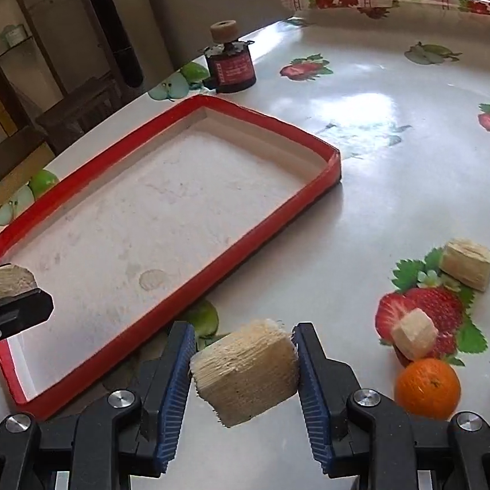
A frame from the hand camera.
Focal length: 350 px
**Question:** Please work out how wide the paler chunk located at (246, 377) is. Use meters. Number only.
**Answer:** 0.03

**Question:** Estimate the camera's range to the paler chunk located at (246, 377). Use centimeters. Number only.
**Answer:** 9

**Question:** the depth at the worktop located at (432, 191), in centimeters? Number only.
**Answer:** 25

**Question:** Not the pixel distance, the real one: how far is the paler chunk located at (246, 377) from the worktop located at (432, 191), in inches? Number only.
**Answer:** 9

